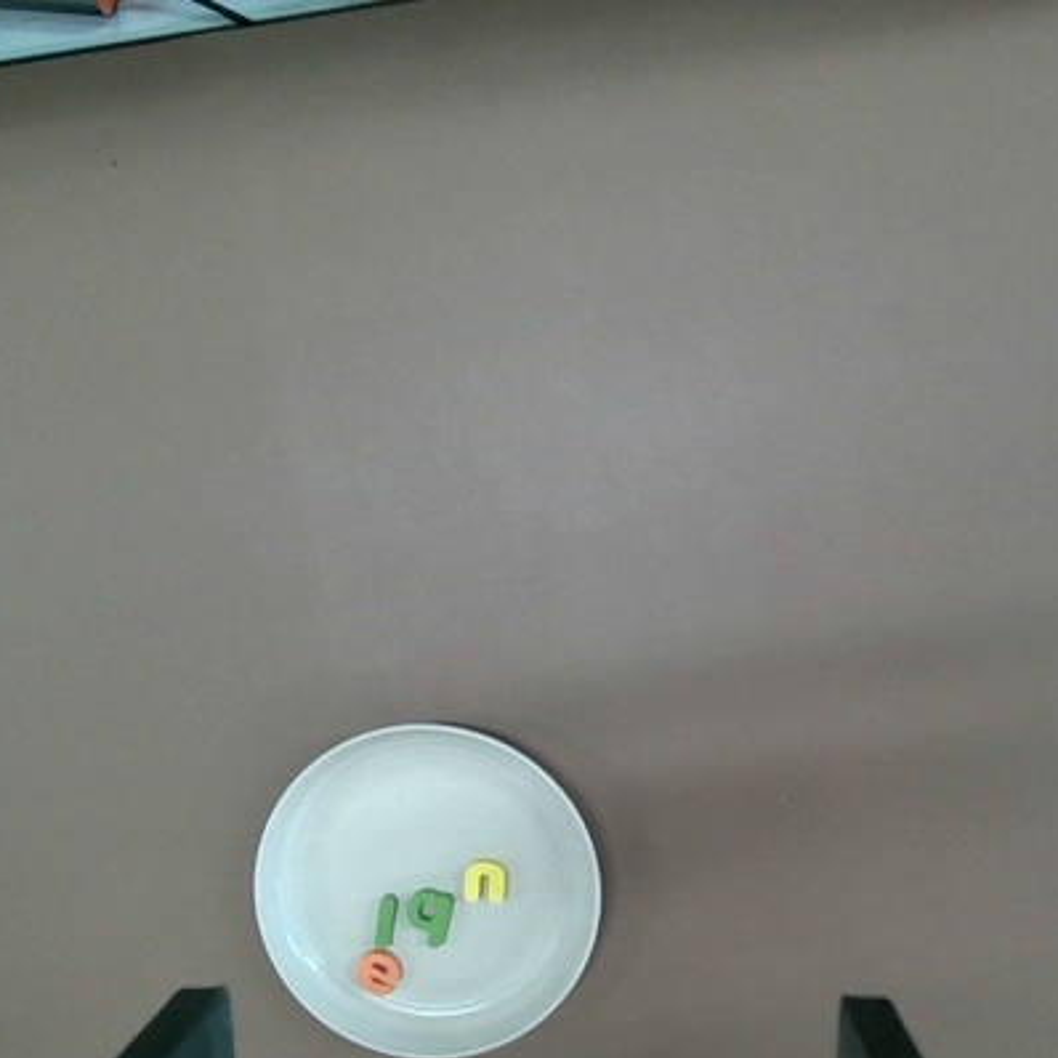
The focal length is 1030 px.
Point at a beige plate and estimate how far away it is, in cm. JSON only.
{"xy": [530, 982], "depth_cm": 60.1}
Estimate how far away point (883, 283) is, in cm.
57.0
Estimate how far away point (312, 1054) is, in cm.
62.3
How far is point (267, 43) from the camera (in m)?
0.57
